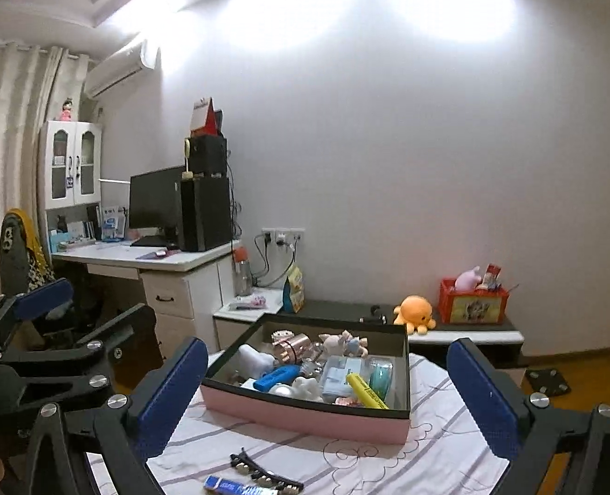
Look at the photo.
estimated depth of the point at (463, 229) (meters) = 1.3
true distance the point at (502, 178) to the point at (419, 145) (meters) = 0.5
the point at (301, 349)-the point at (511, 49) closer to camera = point at (301, 349)
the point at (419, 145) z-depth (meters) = 1.3
